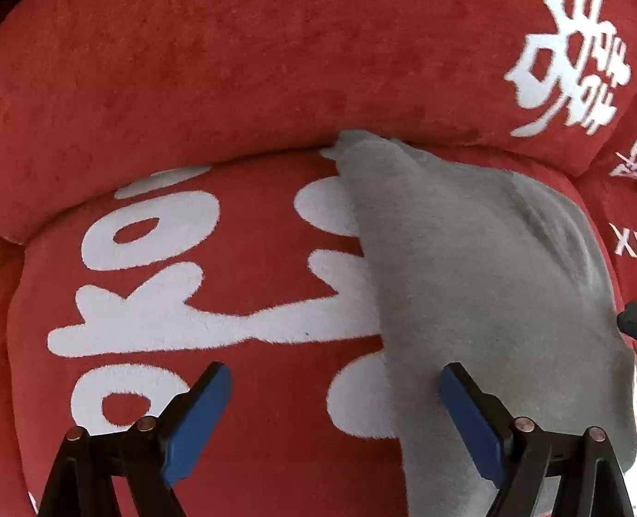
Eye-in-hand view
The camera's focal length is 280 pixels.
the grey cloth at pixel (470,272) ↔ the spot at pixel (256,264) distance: 5.4 inches
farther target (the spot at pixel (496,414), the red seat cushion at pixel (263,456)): the red seat cushion at pixel (263,456)
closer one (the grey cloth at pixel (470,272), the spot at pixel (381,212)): the grey cloth at pixel (470,272)
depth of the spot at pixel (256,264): 7.7 inches
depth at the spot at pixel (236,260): 7.8 inches
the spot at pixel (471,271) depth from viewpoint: 5.6 inches
